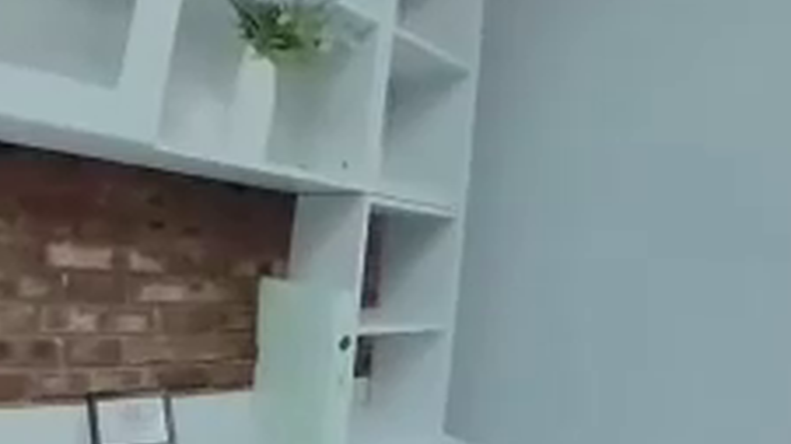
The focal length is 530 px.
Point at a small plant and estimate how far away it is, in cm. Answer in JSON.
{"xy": [288, 26], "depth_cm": 81.5}
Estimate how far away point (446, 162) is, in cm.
121.6
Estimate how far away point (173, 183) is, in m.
1.002
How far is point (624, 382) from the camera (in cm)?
122.1
